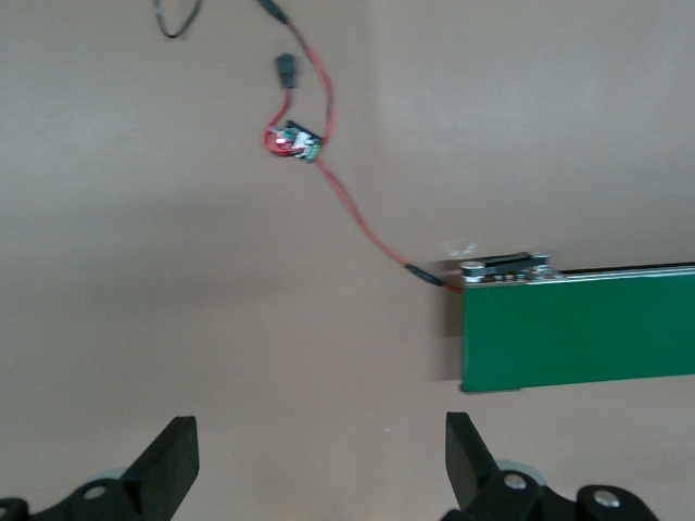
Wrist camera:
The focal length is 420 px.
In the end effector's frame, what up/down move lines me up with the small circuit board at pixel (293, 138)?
Up by 18.8 centimeters.

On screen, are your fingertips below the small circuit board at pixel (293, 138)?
Yes.

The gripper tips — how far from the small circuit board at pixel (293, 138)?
42.5 centimeters.

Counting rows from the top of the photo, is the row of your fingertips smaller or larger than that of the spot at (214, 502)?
Smaller.

